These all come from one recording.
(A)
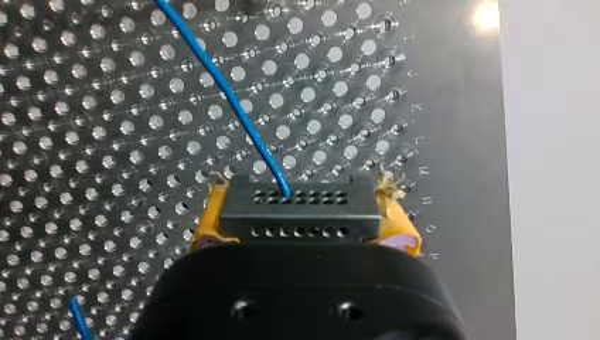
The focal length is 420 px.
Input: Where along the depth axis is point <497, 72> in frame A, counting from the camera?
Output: It's about 27.0 cm away.
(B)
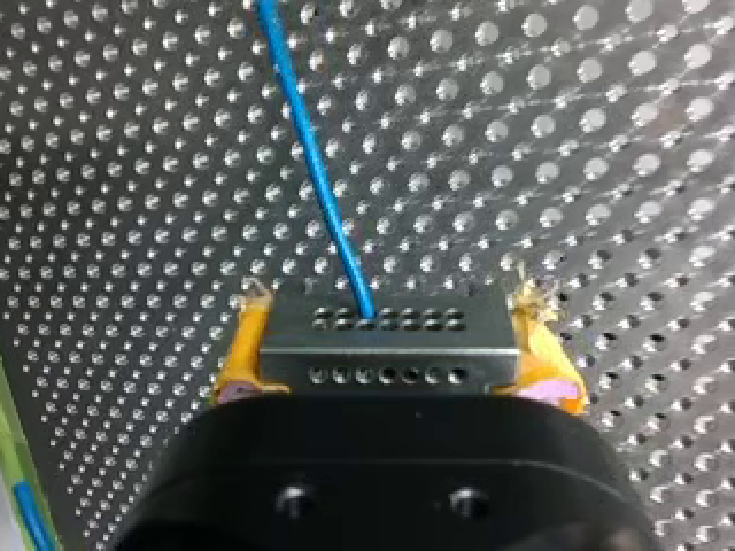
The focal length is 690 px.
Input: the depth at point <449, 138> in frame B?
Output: About 31.0 cm from the camera.
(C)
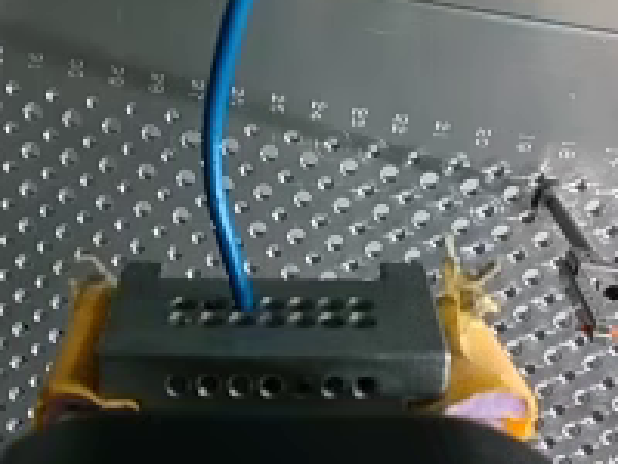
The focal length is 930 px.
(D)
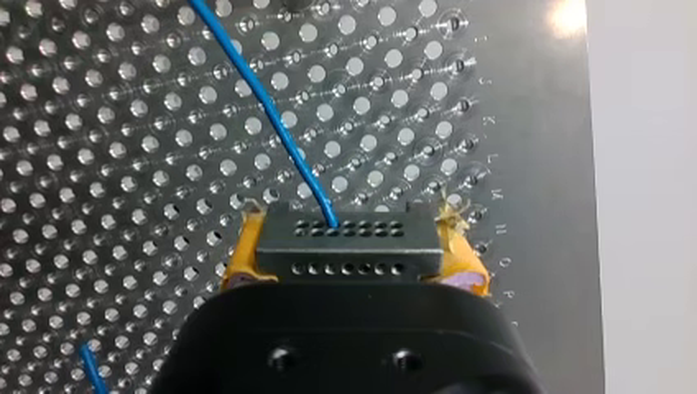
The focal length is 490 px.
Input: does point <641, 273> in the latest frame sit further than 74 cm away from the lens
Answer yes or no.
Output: no
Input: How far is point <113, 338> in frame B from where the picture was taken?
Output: Approximately 44.4 cm.
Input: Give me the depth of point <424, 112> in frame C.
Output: It's about 44.7 cm away.
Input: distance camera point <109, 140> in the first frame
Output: About 28.4 cm from the camera.
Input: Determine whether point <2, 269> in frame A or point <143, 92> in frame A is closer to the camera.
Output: Should be point <143, 92> in frame A.
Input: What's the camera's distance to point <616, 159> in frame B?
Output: Close to 28.4 cm.
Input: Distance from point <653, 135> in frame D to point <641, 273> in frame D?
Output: About 8.8 cm apart.
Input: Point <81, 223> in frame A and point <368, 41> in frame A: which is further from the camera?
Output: The farther one is point <81, 223> in frame A.
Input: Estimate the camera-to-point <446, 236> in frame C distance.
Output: Around 46.6 cm.
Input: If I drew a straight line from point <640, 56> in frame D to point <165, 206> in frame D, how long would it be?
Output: Best guess: 28.1 cm.
